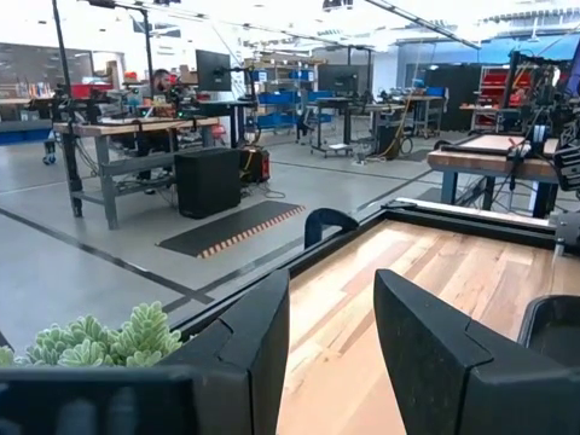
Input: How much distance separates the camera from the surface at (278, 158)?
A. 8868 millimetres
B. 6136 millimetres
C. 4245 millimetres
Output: B.
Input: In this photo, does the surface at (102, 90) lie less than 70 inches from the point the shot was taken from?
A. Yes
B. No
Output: B.
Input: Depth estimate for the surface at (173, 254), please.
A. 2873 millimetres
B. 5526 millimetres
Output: A.
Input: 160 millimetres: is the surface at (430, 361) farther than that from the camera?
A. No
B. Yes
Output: A.
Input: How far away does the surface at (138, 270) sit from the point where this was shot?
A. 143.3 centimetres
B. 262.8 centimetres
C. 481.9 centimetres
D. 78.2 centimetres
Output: B.
